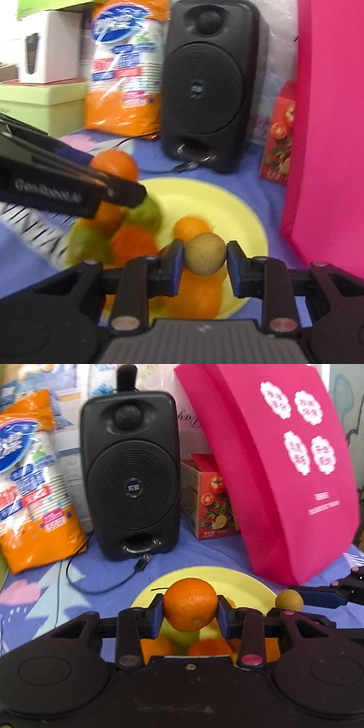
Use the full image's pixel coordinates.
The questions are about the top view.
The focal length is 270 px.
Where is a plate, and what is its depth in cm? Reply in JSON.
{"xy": [237, 209], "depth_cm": 27.7}
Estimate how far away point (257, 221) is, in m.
0.256
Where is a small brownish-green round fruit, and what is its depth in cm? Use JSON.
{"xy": [205, 254], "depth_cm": 12.4}
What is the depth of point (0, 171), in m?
0.076
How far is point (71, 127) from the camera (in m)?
0.440
